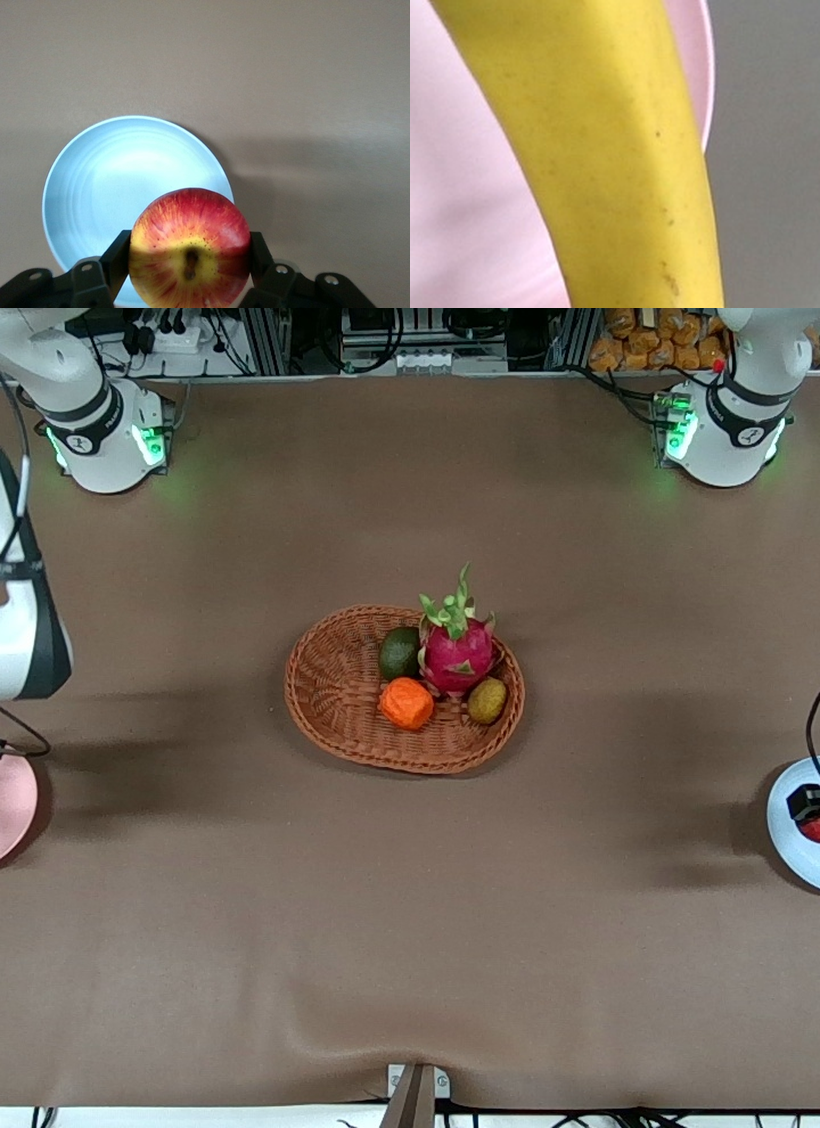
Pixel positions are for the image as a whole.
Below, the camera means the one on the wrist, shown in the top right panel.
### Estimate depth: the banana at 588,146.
around 10.8 centimeters

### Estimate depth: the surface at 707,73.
around 23.6 centimeters

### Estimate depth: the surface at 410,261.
around 21.1 centimeters

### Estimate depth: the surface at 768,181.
around 30.4 centimeters

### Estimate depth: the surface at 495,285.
around 22.7 centimeters

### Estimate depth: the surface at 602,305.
around 12.2 centimeters

